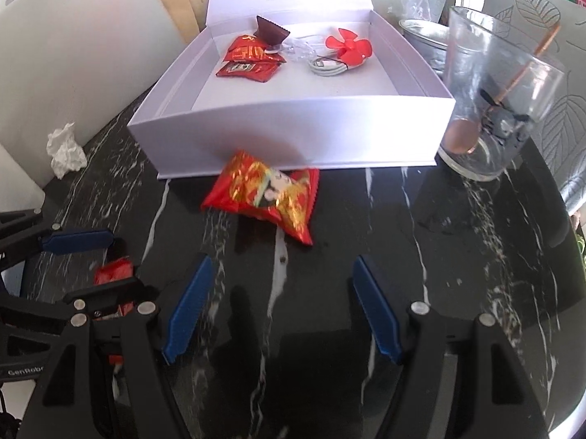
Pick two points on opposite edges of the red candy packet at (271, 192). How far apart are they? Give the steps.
Actual size ≈ 5.8 cm
Edge pixels: (220, 175), (313, 207)
Size in pixels = √((313 − 220)² + (207 − 175)²) = 98 px
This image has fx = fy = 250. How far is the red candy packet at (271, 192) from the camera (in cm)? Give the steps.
Depth = focal length × actual size / size in pixels = 250 × 5.8 / 98 = 14.8 cm
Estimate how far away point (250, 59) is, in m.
0.271
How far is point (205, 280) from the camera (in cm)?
10.3
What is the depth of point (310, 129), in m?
0.153
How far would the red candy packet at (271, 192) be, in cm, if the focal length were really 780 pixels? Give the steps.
Depth = focal length × actual size / size in pixels = 780 × 5.8 / 98 = 46.2 cm
